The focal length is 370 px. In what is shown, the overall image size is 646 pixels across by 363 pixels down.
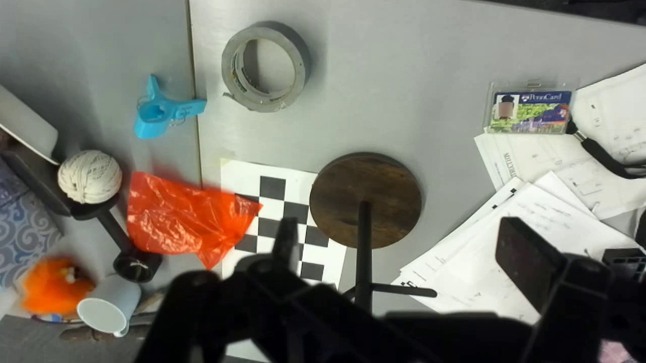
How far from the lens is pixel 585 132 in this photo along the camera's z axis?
476 millimetres

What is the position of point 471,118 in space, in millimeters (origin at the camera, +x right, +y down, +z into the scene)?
(193, -84, 488)

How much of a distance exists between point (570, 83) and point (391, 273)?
1.246 ft

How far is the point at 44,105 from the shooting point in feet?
1.799

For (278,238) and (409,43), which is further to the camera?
(409,43)

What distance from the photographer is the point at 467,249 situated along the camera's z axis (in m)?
0.590

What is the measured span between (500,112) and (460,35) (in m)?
0.111

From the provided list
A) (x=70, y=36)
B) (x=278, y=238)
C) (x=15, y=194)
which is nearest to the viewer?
(x=278, y=238)

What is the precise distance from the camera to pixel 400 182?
530mm

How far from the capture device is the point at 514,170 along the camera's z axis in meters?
0.516

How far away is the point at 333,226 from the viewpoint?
57.8 cm

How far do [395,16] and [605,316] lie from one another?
41.8cm

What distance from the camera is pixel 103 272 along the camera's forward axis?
712mm

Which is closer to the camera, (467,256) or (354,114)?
(354,114)

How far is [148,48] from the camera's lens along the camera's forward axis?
487mm

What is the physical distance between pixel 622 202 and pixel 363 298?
411 mm

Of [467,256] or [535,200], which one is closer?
[535,200]

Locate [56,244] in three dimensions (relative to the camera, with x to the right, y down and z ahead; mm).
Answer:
(-499, 116, 690)

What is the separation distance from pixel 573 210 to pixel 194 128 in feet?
1.829

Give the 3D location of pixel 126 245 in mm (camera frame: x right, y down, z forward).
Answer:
(-333, 106, 625)

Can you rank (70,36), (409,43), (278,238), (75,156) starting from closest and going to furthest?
(278,238), (409,43), (70,36), (75,156)

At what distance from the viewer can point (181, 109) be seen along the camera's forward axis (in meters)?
0.480

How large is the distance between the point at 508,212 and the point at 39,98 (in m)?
0.708
